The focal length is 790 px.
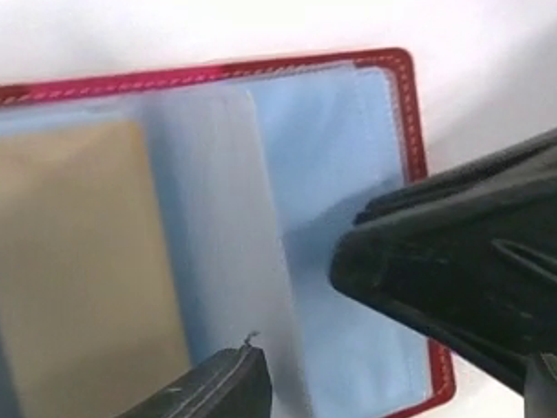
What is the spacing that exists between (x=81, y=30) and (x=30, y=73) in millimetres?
14

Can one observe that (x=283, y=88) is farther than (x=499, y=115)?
No

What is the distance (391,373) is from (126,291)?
82mm

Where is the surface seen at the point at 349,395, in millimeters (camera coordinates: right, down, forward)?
(20, 51, 212)

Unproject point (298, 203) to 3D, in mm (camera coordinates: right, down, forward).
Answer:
(6, -1, 199)

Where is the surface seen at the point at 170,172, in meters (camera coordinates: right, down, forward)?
(-0.022, -0.008, 0.181)

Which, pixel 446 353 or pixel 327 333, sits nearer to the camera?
pixel 327 333

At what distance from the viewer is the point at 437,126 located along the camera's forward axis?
228 mm

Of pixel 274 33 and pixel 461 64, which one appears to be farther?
pixel 461 64

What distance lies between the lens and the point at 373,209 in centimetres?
18.9

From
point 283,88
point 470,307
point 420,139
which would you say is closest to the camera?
point 470,307

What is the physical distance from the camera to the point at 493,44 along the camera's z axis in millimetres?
238

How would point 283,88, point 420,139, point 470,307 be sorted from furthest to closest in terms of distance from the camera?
point 420,139 → point 283,88 → point 470,307

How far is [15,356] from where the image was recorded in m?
0.166

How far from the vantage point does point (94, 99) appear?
0.585 feet

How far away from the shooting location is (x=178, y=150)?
0.180 meters

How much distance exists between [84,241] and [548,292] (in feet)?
0.310

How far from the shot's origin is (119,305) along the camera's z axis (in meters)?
0.176

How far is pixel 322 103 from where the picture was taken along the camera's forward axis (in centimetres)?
20.1

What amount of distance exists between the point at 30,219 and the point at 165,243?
0.028 m

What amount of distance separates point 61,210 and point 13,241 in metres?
0.011

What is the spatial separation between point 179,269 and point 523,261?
7.7 cm

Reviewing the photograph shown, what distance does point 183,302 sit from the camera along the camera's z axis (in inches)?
7.23
